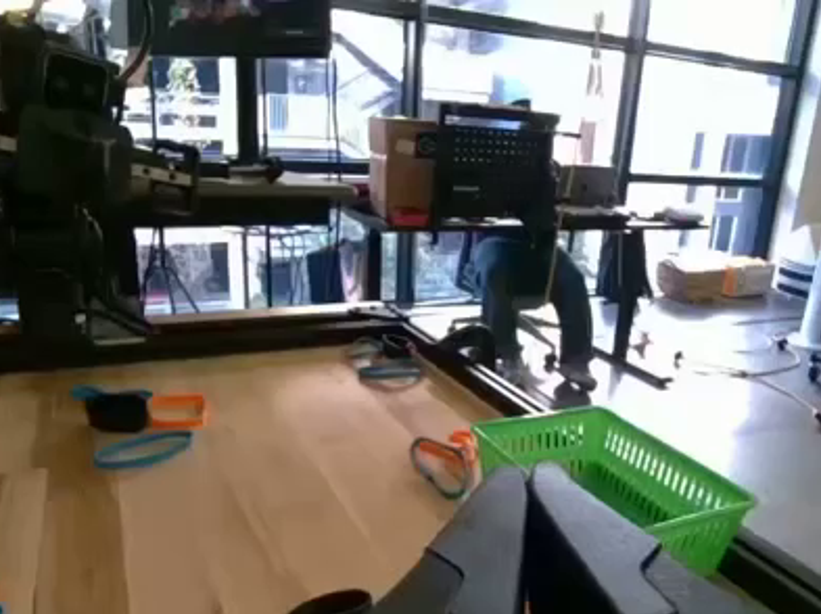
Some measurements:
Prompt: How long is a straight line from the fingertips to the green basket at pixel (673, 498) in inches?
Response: 13.9 inches

